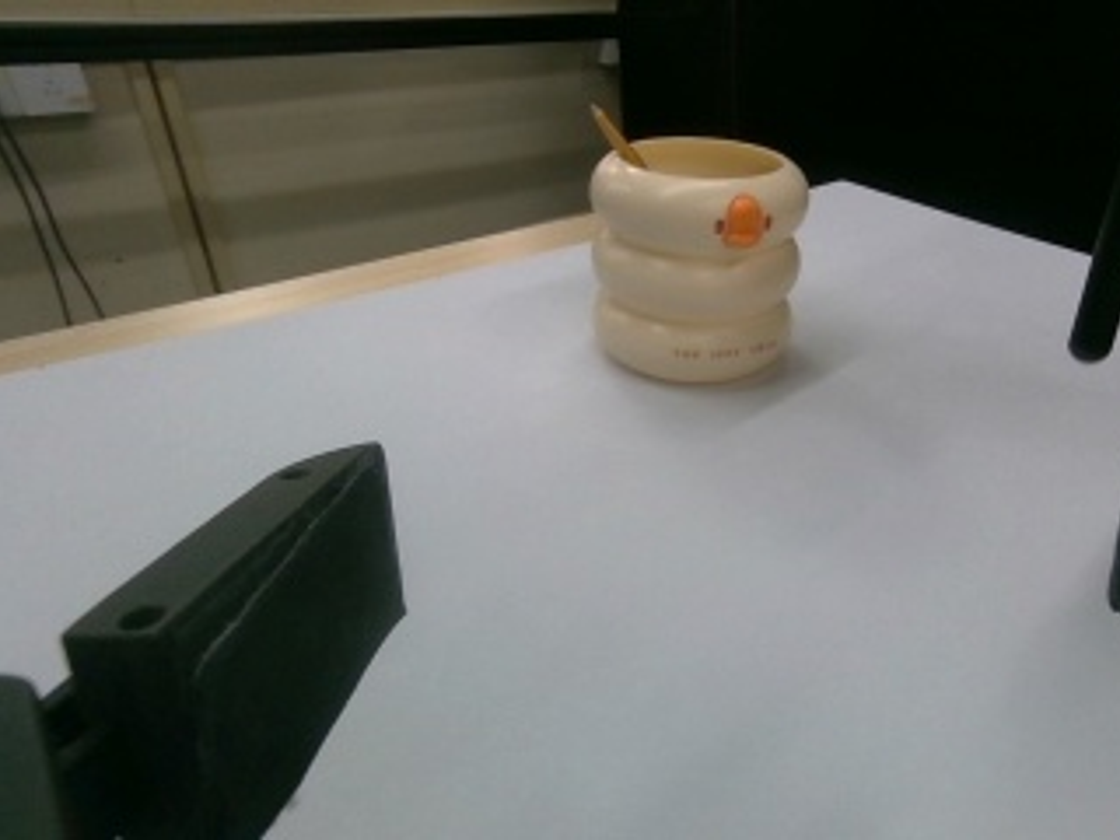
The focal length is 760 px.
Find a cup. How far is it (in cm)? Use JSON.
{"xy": [698, 260], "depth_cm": 33.7}
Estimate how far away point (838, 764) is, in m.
0.20
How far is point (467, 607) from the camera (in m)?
0.25
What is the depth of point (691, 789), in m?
0.20
